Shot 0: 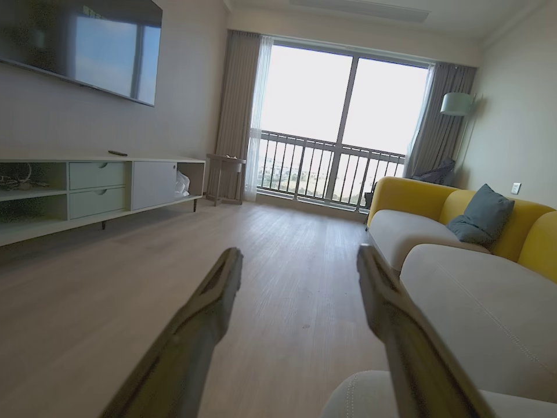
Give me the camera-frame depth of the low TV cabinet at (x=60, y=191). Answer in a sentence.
The low TV cabinet at (x=60, y=191) sits 1.31 metres from the camera.
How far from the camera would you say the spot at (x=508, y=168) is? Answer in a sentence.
Seen from the camera, the spot at (x=508, y=168) lies at a depth of 2.06 metres.
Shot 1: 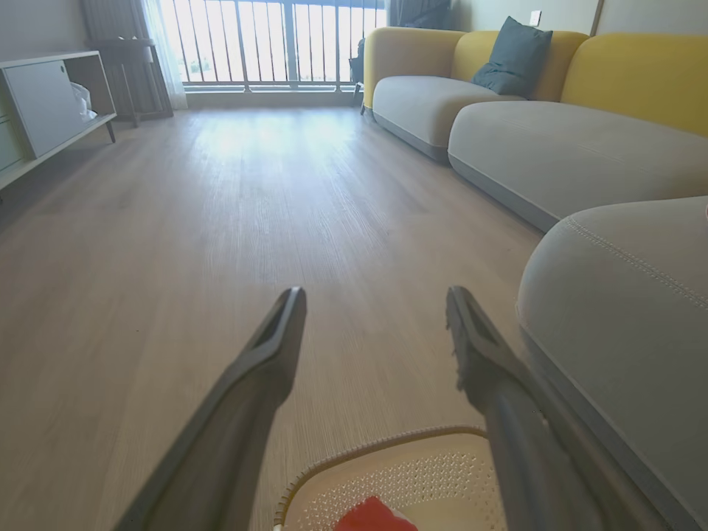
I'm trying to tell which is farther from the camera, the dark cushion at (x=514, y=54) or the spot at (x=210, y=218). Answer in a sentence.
When the dark cushion at (x=514, y=54) and the spot at (x=210, y=218) are compared by camera distance, the farther is the dark cushion at (x=514, y=54).
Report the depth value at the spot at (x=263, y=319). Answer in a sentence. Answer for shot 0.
The camera sees the spot at (x=263, y=319) at a depth of 1.16 metres.
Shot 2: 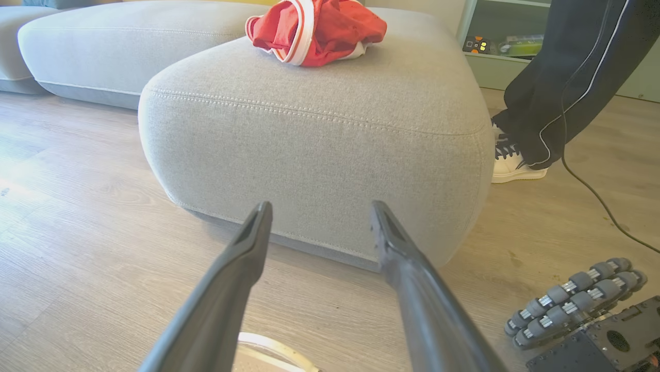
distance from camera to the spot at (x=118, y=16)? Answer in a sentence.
Looking through the camera, the spot at (x=118, y=16) is about 0.82 metres away.
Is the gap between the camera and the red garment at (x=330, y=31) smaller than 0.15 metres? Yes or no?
no
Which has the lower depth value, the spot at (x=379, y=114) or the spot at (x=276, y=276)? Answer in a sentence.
Out of the spot at (x=379, y=114) and the spot at (x=276, y=276), closest to the camera is the spot at (x=379, y=114).
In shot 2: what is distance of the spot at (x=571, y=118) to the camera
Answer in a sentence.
The camera's distance to the spot at (x=571, y=118) comes out to 0.62 metres.
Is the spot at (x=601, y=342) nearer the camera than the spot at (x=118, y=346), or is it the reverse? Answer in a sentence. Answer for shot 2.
Of the spot at (x=601, y=342) and the spot at (x=118, y=346), the shallower in depth is the spot at (x=601, y=342).
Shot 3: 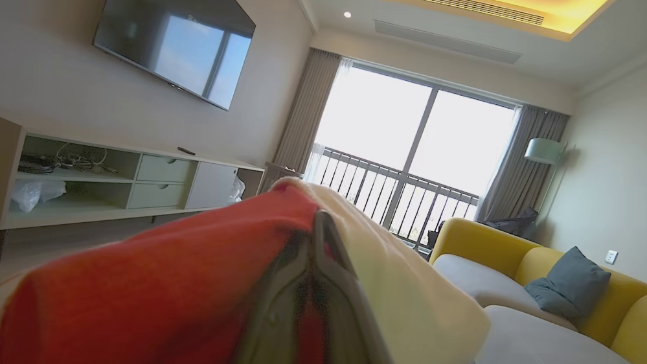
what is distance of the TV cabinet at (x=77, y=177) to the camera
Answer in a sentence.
The distance from the camera to the TV cabinet at (x=77, y=177) is 1.19 metres.
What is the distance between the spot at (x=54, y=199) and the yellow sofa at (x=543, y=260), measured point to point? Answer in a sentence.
The distance from the spot at (x=54, y=199) to the yellow sofa at (x=543, y=260) is 2.79 metres.
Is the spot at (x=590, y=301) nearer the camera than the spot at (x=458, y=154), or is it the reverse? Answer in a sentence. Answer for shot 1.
Of the spot at (x=590, y=301) and the spot at (x=458, y=154), nearest the camera position is the spot at (x=590, y=301).
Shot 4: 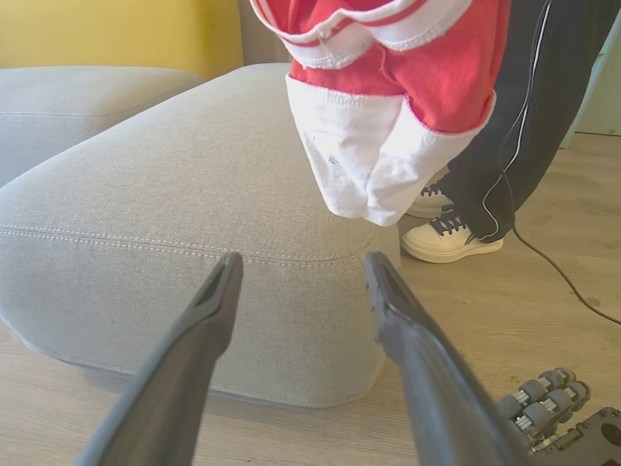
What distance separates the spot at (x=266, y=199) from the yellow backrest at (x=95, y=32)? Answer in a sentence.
The spot at (x=266, y=199) and the yellow backrest at (x=95, y=32) sit about 1.22 metres from each other.
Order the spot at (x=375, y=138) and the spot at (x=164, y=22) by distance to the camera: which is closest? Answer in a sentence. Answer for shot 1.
Between the spot at (x=375, y=138) and the spot at (x=164, y=22), the one that comes first in depth is the spot at (x=375, y=138).
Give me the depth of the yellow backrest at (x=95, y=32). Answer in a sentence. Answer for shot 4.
In camera coordinates, the yellow backrest at (x=95, y=32) has a depth of 1.08 metres.
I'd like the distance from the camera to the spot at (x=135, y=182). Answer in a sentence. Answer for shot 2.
The camera sees the spot at (x=135, y=182) at a depth of 0.70 metres.
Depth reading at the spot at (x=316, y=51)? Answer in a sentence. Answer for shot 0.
The camera is separated from the spot at (x=316, y=51) by 3.35 metres.
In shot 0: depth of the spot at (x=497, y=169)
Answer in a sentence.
The depth of the spot at (x=497, y=169) is 2.21 metres.
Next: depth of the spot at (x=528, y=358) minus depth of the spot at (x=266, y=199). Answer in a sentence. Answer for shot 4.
Relative to the camera, the spot at (x=528, y=358) is deeper than the spot at (x=266, y=199) by 0.25 metres.
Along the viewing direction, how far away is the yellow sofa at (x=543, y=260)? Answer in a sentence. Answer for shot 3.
The yellow sofa at (x=543, y=260) has a depth from the camera of 2.19 metres.
